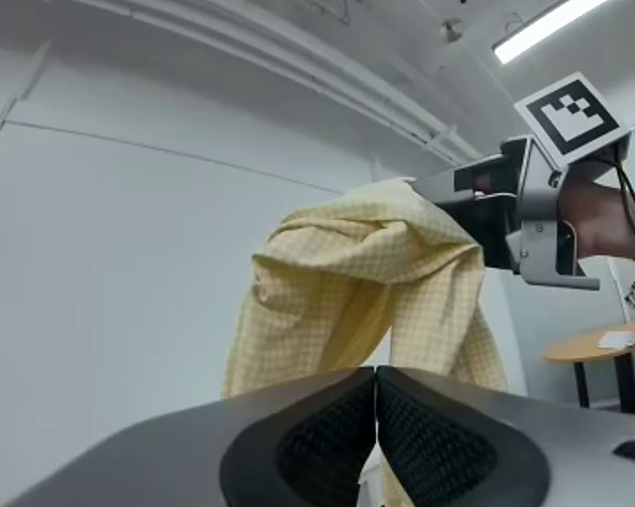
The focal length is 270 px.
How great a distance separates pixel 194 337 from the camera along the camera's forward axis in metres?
1.148

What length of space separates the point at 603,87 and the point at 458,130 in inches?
65.52

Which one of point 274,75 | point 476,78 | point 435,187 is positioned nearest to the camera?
point 435,187

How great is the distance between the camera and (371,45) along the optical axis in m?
1.737

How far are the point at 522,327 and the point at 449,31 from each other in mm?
2582

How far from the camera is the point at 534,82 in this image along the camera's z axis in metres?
1.974

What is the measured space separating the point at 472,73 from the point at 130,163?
10.379 feet

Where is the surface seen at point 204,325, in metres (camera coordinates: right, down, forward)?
(-0.510, 0.321, 1.188)

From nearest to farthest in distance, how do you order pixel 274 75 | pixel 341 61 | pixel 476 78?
pixel 341 61 < pixel 274 75 < pixel 476 78

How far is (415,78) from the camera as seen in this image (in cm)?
207.2

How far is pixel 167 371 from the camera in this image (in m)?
1.044

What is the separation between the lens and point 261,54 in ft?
4.491

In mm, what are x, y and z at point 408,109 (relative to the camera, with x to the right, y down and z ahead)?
(654, -1097, 1767)

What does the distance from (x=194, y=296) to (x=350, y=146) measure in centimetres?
166.1

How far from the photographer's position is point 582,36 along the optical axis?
1420 millimetres

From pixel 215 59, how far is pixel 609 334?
11.528ft

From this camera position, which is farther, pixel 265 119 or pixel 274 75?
pixel 274 75

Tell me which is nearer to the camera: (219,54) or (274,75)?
(219,54)

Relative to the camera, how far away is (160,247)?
46.66 inches

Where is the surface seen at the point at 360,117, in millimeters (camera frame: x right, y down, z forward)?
(387, -1325, 2397)

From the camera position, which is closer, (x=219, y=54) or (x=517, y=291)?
(x=219, y=54)

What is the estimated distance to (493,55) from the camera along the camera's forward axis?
2029 millimetres

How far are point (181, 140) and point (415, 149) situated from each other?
241.4 centimetres
